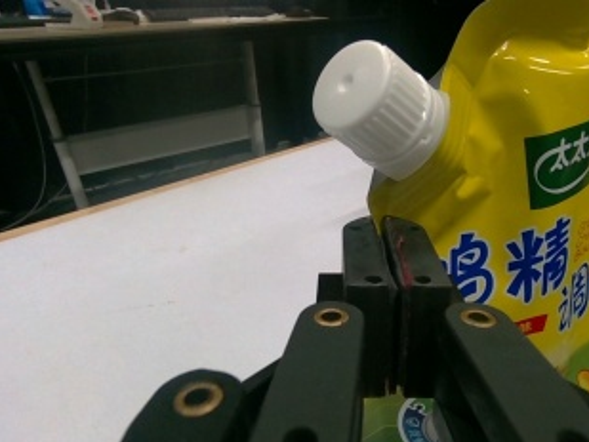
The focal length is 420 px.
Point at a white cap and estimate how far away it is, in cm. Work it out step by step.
Position in the image: (380, 109)
Edge pixels: (350, 147), (410, 69)
Apparent size = √((410 − 350)² + (147 − 69)²) = 98 px
Real size ≈ 2.1 cm
Depth = focal length × real size ÷ apparent size = 420 × 2.1 ÷ 98 = 9.0 cm
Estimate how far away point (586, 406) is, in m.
0.048
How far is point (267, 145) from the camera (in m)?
1.903
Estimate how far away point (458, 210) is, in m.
0.103
